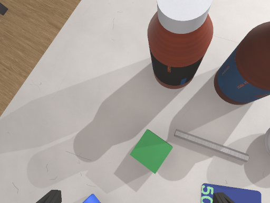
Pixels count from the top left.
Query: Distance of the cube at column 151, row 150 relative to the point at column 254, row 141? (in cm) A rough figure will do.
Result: About 11 cm.
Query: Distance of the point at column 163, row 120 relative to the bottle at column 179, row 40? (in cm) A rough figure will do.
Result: About 11 cm.
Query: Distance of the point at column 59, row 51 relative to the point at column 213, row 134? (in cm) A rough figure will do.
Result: About 21 cm.
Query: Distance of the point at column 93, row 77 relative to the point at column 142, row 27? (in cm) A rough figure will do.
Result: About 8 cm.
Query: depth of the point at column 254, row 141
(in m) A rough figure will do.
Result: Around 0.19 m.
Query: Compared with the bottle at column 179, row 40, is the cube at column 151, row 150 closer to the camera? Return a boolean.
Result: false
